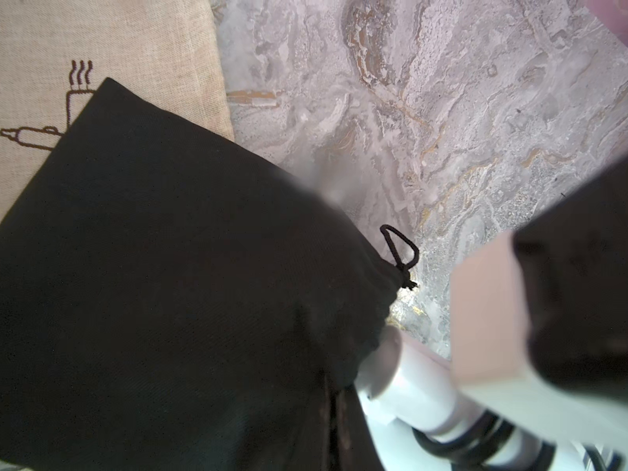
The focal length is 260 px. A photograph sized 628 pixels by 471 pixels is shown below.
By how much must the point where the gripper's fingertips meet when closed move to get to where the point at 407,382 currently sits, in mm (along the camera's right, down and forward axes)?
(32, 9, 14)

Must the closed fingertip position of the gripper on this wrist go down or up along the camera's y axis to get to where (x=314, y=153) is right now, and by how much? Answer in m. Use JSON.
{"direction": "up", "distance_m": 0.114}

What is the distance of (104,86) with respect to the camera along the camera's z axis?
0.657 feet

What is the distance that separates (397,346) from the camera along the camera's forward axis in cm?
11.5

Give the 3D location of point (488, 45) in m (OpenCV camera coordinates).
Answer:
(0.181, -0.184, 0.257)

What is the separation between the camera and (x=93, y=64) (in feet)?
0.662

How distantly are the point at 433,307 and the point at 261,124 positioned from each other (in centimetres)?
21.0

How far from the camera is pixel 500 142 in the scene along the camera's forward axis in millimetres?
253

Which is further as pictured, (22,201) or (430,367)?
(22,201)

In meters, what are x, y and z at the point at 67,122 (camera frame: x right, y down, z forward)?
(-0.172, -0.074, 0.198)

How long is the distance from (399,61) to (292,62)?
0.101m

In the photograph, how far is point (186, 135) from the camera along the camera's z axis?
199 mm

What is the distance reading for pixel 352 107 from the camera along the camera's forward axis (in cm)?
23.1

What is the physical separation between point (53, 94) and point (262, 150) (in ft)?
0.470

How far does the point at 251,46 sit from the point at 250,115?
55mm

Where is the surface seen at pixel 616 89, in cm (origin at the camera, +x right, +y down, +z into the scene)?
(35.6, -16.1, 28.1)

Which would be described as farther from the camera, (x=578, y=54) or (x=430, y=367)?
(x=578, y=54)

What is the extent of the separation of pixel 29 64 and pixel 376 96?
0.256m

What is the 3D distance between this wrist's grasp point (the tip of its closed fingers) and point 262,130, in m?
0.184

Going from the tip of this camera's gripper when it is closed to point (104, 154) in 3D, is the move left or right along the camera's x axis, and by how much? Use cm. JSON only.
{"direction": "left", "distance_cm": 15.0}

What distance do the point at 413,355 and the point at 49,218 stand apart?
231mm

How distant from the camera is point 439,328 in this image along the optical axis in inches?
9.14

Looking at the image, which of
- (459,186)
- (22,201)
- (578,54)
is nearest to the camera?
(22,201)

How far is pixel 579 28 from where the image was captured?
10.90 inches

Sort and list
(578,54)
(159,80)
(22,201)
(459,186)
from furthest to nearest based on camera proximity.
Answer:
(578,54) → (459,186) → (159,80) → (22,201)

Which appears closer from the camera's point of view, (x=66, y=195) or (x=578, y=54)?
(x=66, y=195)

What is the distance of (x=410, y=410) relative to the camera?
0.111 m
